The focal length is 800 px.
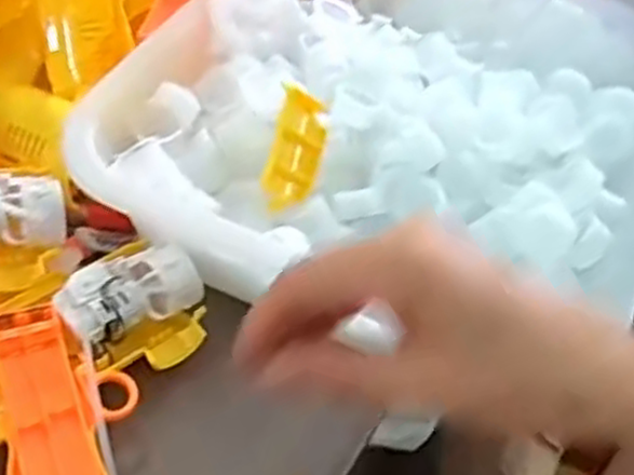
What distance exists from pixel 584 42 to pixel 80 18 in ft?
1.130

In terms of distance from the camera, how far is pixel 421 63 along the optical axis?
1.742 ft

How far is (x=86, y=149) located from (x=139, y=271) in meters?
0.069

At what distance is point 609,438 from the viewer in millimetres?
255

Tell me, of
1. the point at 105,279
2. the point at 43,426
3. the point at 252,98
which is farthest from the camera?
the point at 252,98

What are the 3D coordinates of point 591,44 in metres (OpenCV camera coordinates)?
(0.192, -0.135, 0.571)

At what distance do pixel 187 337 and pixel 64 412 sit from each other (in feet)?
0.237

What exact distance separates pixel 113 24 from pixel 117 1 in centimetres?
1.4

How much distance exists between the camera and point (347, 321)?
0.279 metres

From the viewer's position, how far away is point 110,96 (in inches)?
17.21

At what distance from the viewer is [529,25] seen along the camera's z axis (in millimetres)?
592

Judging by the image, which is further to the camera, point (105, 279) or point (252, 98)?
point (252, 98)

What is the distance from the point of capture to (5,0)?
481 mm

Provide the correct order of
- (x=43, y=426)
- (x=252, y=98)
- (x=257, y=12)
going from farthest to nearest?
(x=257, y=12)
(x=252, y=98)
(x=43, y=426)

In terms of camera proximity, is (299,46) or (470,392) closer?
(470,392)

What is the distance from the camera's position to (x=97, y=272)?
41.5cm

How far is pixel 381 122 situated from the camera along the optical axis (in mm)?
482

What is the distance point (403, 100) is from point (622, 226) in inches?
5.84

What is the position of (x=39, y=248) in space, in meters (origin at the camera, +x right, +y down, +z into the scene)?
(-0.143, 0.006, 0.411)

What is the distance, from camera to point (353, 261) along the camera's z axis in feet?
0.905

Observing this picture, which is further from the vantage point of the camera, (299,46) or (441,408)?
(299,46)

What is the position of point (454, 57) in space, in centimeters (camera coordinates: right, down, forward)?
(9.1, -12.0, 53.8)

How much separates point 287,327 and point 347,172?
20.3cm
